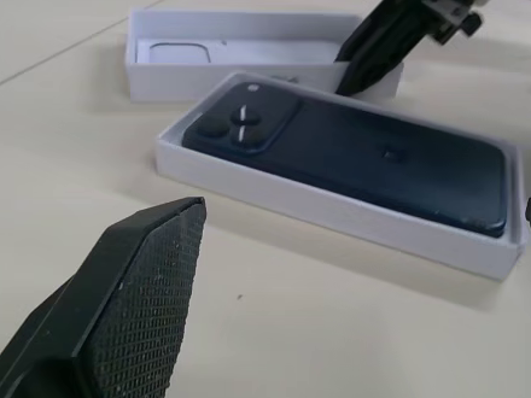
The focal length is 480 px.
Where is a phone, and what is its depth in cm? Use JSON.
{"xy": [297, 138], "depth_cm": 23.8}
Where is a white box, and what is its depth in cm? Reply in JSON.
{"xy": [180, 53], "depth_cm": 35.1}
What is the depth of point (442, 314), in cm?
19.5
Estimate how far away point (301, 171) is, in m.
0.217
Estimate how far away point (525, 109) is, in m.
0.369
